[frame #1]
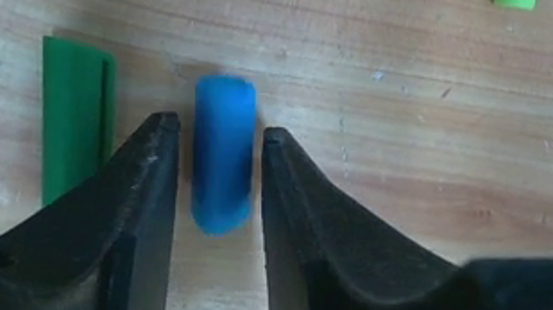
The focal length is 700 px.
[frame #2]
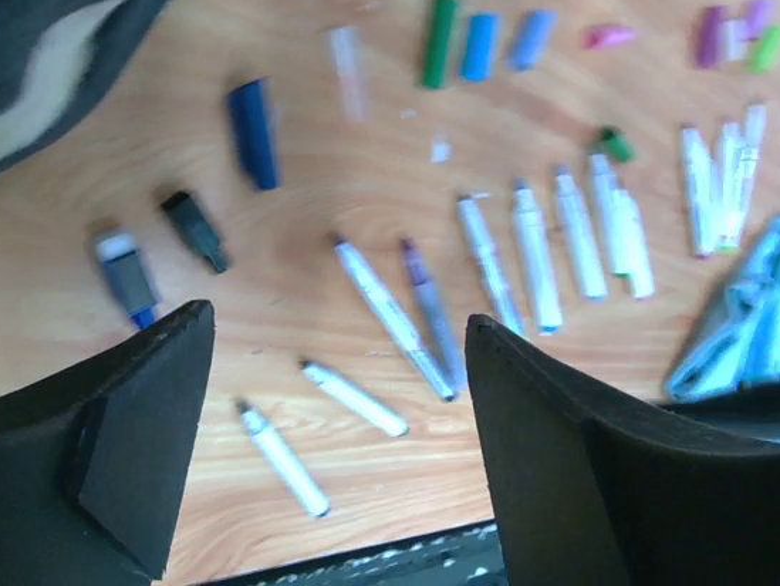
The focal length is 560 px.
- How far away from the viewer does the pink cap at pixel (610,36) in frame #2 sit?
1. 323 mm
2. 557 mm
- 1. 323 mm
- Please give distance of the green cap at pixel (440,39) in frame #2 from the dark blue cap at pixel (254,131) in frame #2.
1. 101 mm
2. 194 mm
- 1. 101 mm
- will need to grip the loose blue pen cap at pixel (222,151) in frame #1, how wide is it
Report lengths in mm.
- 12 mm
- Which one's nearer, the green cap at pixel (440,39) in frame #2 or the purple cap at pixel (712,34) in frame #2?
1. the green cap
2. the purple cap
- 1. the green cap
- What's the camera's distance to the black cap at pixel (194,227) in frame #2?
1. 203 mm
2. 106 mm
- 1. 203 mm
